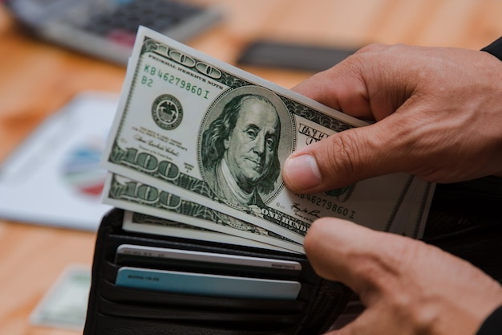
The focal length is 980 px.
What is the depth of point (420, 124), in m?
0.466
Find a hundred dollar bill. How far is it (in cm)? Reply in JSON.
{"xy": [234, 143], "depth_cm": 48.1}
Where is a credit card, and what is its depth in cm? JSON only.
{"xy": [205, 262], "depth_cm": 43.3}
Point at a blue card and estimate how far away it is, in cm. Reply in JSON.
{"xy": [207, 284], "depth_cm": 43.3}
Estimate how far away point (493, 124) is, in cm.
48.0
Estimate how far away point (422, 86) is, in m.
0.473
